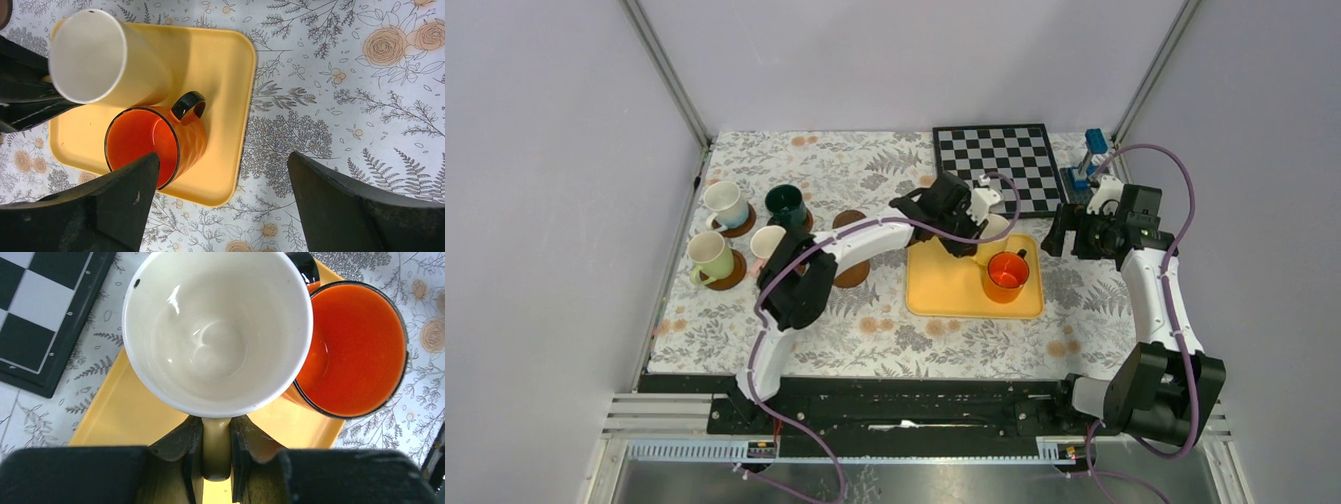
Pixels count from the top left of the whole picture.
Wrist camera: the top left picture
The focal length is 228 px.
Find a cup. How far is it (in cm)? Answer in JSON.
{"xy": [105, 58], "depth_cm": 22.7}
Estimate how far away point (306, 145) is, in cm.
26.7
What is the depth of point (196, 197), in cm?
30.9
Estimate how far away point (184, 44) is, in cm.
29.0
